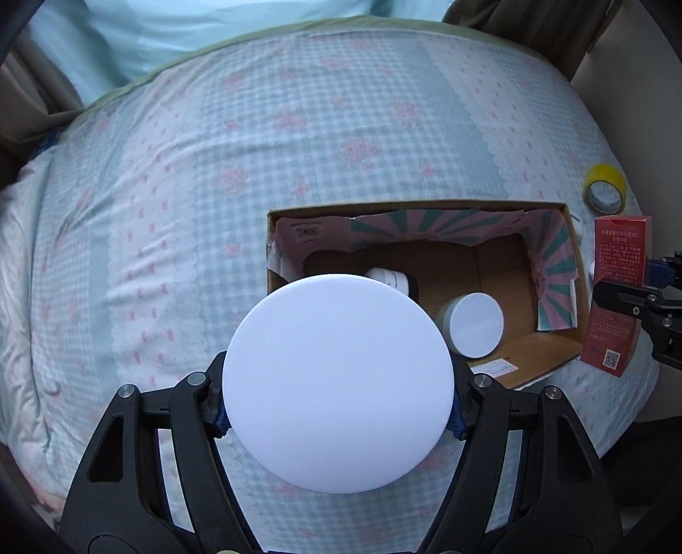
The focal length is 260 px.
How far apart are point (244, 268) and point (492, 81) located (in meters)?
0.556

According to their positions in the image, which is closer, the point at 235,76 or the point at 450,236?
the point at 450,236

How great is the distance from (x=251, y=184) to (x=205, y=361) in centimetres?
22.6

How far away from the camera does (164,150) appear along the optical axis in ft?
1.070

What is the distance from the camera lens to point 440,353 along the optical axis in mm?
69

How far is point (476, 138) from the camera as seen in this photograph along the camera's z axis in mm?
332

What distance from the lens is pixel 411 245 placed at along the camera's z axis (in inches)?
11.54

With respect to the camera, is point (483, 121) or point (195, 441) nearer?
point (195, 441)

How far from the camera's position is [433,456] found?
243 millimetres

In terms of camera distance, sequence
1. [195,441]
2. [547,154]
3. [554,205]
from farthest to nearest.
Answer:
[547,154], [554,205], [195,441]

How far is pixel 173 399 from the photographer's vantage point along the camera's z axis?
6.0cm

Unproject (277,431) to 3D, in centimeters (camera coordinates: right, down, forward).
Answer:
(-1.8, 4.8, 6.1)

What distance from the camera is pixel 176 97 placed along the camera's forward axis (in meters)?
0.351

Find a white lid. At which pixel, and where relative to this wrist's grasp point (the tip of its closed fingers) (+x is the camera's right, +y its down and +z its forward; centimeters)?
(337, 384), offset (-0.1, -0.1, -6.4)

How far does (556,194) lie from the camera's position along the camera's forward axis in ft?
1.050

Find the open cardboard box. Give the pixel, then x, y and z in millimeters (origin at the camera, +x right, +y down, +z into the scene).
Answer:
(550, 358), at (214, 100, 192)

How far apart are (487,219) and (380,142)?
0.179 metres

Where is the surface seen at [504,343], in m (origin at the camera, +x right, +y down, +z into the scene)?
(0.196, 0.099, 0.262)

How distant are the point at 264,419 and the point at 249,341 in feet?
0.077
